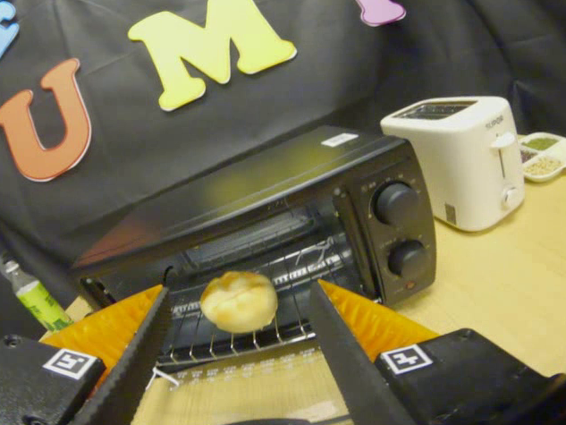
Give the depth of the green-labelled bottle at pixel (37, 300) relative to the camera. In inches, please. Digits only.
13.9

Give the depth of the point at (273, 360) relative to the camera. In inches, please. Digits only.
11.1

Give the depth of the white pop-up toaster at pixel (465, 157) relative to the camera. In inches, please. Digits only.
10.6

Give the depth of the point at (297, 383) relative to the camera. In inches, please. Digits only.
9.5

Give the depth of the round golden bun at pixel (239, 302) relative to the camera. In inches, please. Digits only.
9.1

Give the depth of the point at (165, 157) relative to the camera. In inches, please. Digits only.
22.9

